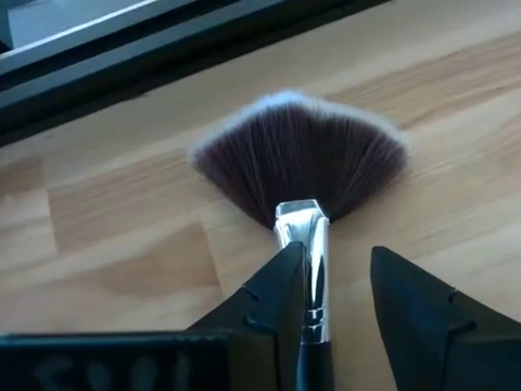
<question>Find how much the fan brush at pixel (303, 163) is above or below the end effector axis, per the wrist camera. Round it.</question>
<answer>Up: 3 centimeters.</answer>
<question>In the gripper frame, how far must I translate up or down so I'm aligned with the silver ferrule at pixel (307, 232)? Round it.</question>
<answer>Up: 1 centimeter.</answer>
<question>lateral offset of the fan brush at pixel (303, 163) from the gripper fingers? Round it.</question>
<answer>Left: 1 centimeter.</answer>
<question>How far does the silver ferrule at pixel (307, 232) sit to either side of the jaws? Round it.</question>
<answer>Left: 1 centimeter.</answer>
